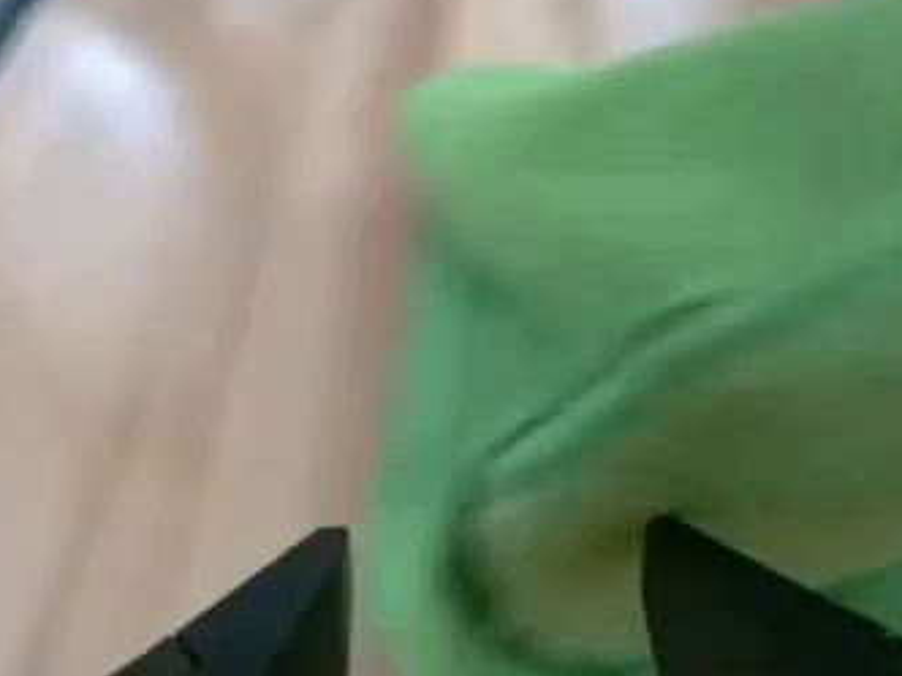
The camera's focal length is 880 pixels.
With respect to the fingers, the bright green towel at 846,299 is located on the right.
